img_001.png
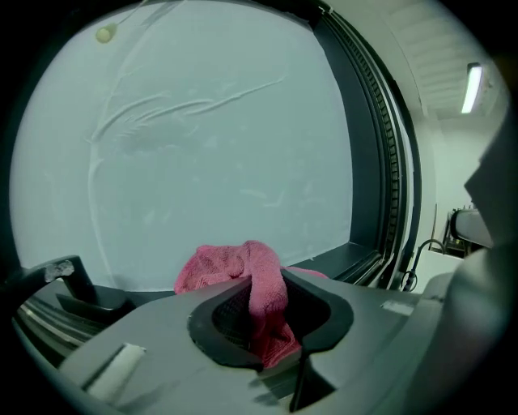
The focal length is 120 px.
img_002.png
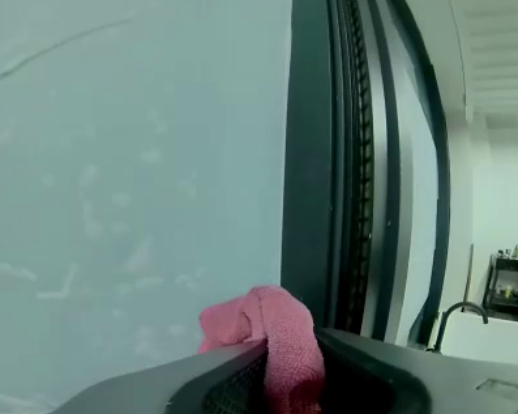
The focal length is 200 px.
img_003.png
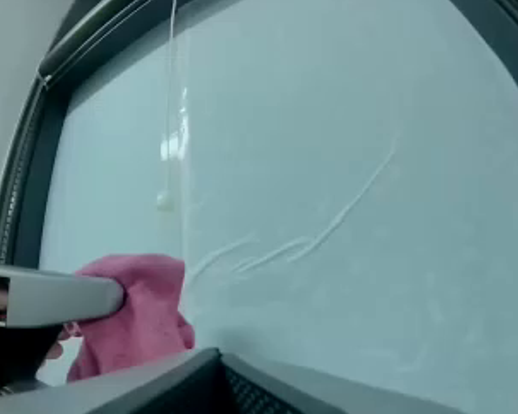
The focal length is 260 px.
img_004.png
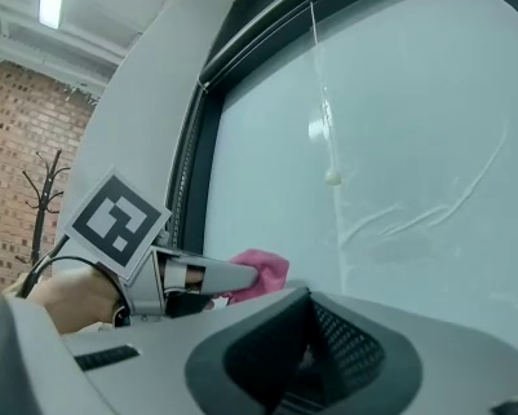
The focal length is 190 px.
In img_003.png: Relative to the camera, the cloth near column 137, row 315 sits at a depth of 0.15 m.
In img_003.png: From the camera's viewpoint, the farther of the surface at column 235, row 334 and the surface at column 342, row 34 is the surface at column 342, row 34.
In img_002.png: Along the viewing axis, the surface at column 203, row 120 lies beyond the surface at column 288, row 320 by 0.05 m.
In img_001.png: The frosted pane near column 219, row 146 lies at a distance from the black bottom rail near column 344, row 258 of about 0.23 m.
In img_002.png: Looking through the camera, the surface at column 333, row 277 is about 0.14 m away.
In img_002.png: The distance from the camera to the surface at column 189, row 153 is 0.14 m.
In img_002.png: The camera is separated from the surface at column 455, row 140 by 0.88 m.
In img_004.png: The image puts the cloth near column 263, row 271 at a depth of 0.24 m.
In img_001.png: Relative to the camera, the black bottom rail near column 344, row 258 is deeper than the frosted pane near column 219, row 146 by 0.05 m.
